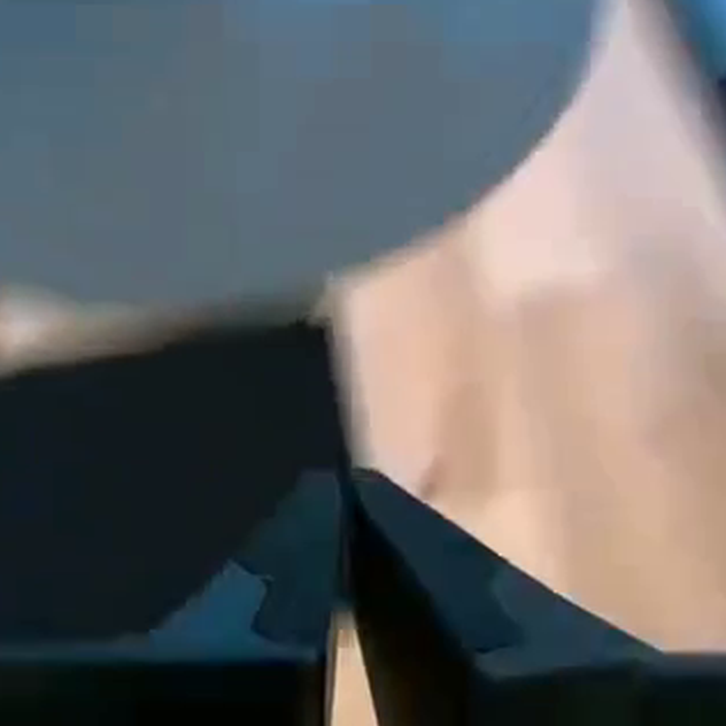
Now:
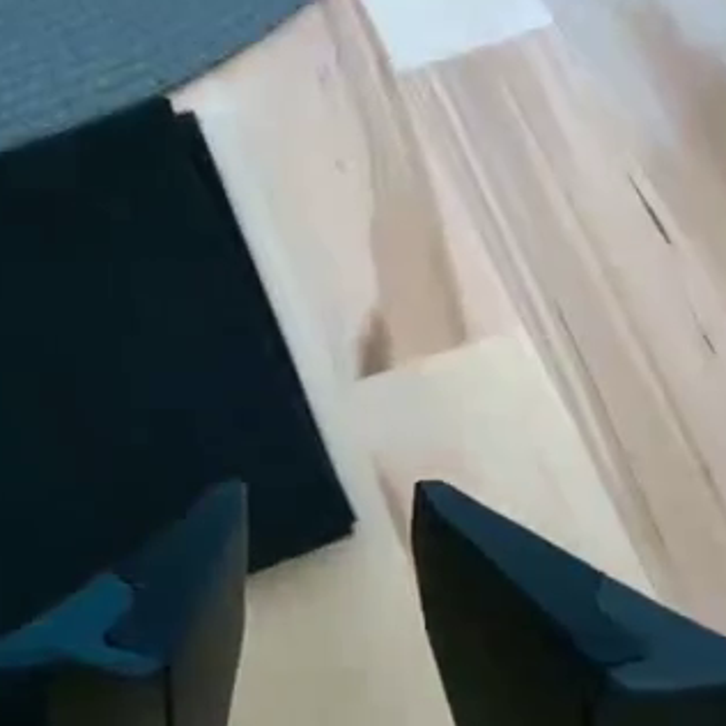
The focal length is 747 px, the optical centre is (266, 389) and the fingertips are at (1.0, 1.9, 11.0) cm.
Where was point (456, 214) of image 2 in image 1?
[510, 407]
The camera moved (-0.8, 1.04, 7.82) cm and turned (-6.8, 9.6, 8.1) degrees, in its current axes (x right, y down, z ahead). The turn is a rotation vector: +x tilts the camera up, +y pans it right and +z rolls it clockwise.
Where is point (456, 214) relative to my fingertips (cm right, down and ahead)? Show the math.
Same point in image 1: (510, 407)
Lens distortion: small
Without the rotation = (510, 407) rotated by (6.8, -9.6, -8.1) degrees = (373, 294)
Disparity in x = 373 − 456 = -83 px
Pixels from centre = 373 − 266 = 107 px
Depth = (focal length × move right − pixels from centre × move ahead) ÷ disparity = (747 × (-0.8) − 107 × 7.82) ÷ (-83) = (-597.6 − 836.74) ÷ (-83) = -1434.34 ÷ (-83) = 17.3 cm
Right of the camera = (x − centre x) × depth ÷ focal length = (456 − 266) × 17.3 ÷ 747 = 4.4 cm
Down from the camera = (y − centre y) × depth ÷ focal length = (214 − 389) × 17.3 ÷ 747 = -4.1 cm
From the fingertips = (right, down, depth) − fingertips = (4.4, -4.1, 17.3) − (1.0, 1.9, 11.0) = (3.4, -6.0, 6.3) cm
Between the fingers? no
